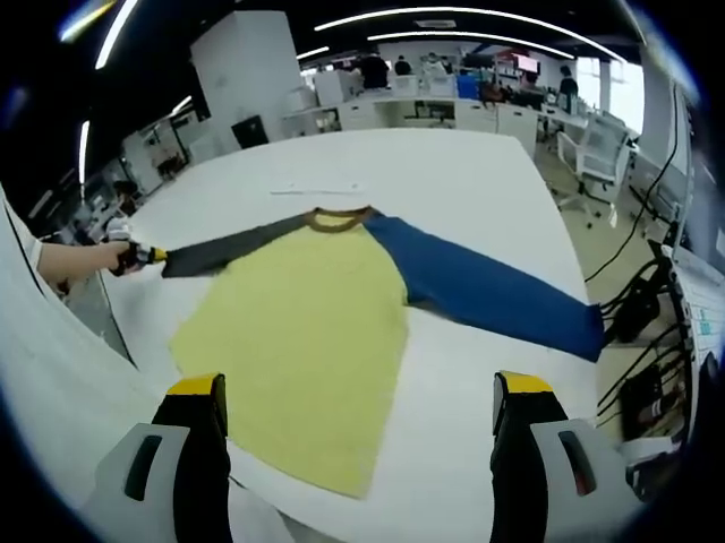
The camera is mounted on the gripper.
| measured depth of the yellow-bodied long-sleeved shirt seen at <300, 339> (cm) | 29.3 |
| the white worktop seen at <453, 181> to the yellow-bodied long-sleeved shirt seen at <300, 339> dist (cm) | 47.0 |
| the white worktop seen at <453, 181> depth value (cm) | 50.4 |
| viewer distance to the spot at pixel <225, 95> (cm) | 218.2 |
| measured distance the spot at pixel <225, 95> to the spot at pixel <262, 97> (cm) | 59.6 |
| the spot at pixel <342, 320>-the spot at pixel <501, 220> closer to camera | spot at pixel <342, 320> |
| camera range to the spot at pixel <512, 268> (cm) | 30.2 |
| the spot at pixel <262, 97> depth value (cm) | 223.9 |
